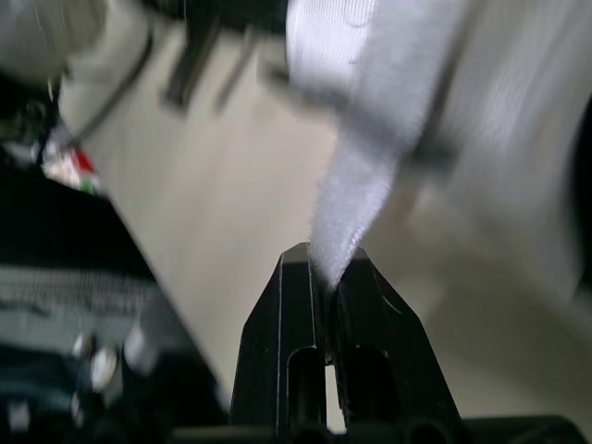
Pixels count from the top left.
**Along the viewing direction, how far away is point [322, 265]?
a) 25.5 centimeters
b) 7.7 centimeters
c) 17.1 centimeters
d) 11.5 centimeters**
b

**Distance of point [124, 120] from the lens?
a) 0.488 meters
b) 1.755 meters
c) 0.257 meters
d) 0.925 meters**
c

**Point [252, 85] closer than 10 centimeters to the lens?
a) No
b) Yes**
a

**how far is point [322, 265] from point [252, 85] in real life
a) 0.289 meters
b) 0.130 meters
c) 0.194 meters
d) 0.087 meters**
b

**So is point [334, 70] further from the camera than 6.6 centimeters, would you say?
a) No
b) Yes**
b

